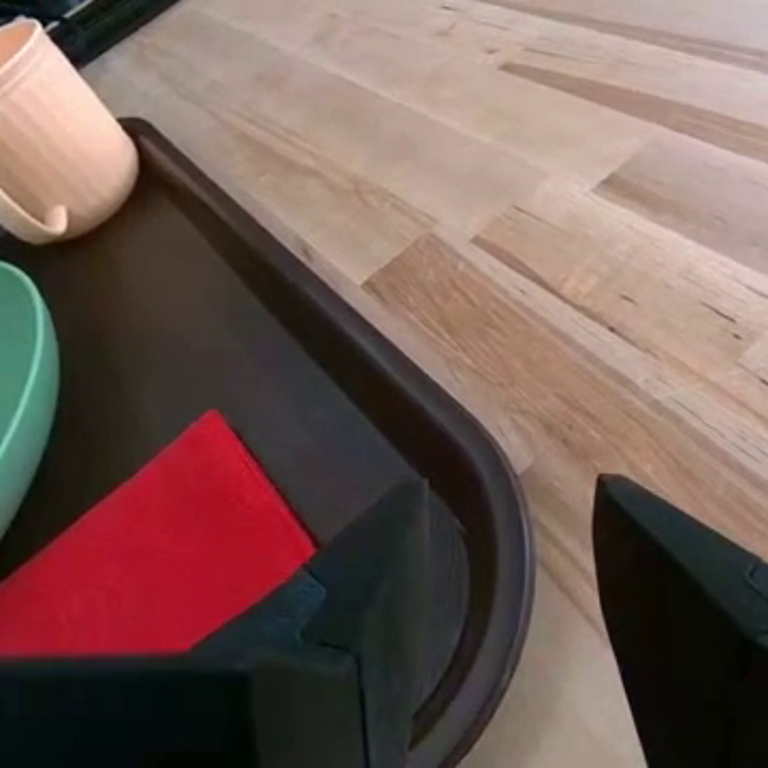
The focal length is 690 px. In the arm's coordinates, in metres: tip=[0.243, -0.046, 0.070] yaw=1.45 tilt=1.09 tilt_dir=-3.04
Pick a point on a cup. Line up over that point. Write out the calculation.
Cup: at (5, 114)
Where the gripper would land: (615, 658)
Error right in the picture ≈ -0.233 m
Error up in the picture ≈ 0.255 m
Picture right, in the arm's axes = (cos(yaw), sin(yaw)) = (cos(1.45), sin(1.45)) = (0.121, 0.993)
Picture up, in the arm's axes = (-sin(yaw), cos(yaw)) = (-0.993, 0.121)
Move = error right × picture right + error up × picture up = -0.233 × (0.121, 0.993) + 0.255 × (-0.993, 0.121) = (-0.281, -0.201) m
New position = tip + move = (0.243, -0.046) + (-0.281, -0.201) = (-0.038, -0.247) m
Distance to move = √((-0.281)² + (-0.201)²) = 0.345 m
Lined up before moving (within 0.02 m)? 0.345 ≥ 0.02, so no
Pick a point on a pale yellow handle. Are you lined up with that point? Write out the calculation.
Pale yellow handle: at (37, 231)
Where the gripper would land: (615, 658)
Error right in the picture ≈ -0.255 m
Error up in the picture ≈ 0.234 m
Picture right, in the arm's axes = (cos(yaw), sin(yaw)) = (cos(1.45), sin(1.45)) = (0.121, 0.993)
Picture up, in the arm's axes = (-sin(yaw), cos(yaw)) = (-0.993, 0.121)
Move = error right × picture right + error up × picture up = -0.255 × (0.121, 0.993) + 0.234 × (-0.993, 0.121) = (-0.263, -0.225) m
New position = tip + move = (0.243, -0.046) + (-0.263, -0.225) = (-0.020, -0.271) m
Distance to move = √((-0.263)² + (-0.225)²) = 0.346 m
Lined up (within 0.02 m)? 0.346 ≥ 0.02, so no
